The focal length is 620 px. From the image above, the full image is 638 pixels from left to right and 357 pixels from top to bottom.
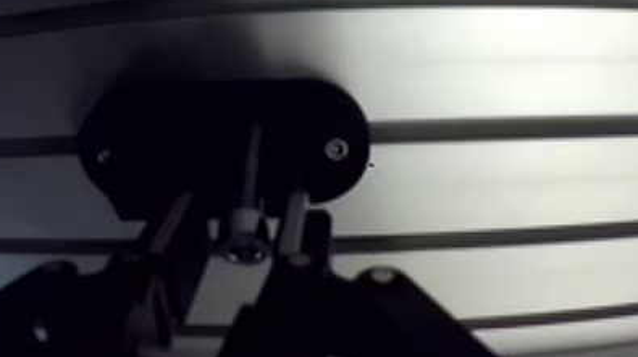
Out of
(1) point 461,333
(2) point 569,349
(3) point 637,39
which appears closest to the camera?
(1) point 461,333

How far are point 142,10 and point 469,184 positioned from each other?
5.19 inches

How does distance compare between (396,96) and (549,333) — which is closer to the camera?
(396,96)

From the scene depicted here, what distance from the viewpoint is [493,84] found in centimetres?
20.1

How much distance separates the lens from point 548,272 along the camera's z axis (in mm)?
248

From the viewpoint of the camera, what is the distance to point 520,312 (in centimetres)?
26.1

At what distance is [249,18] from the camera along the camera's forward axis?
19.2cm

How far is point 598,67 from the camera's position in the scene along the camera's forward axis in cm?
19.5

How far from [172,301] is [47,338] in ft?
0.108

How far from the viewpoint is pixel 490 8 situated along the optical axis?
187 millimetres

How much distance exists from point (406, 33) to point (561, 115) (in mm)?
68

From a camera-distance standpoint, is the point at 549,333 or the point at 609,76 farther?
the point at 549,333

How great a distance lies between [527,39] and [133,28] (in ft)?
0.428

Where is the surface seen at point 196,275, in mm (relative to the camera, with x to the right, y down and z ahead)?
(-34, 26, 166)

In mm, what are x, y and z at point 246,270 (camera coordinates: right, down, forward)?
(-30, 38, 252)

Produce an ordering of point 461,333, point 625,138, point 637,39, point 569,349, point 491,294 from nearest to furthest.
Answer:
1. point 461,333
2. point 637,39
3. point 625,138
4. point 491,294
5. point 569,349

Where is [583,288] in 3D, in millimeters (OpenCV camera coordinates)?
(116, 49, 252)

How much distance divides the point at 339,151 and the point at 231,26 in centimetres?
5.4

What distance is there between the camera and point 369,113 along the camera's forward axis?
0.688 ft

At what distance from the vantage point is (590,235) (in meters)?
0.239

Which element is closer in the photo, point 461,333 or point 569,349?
point 461,333

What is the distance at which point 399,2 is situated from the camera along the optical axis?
0.628ft

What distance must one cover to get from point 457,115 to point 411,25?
0.037 meters
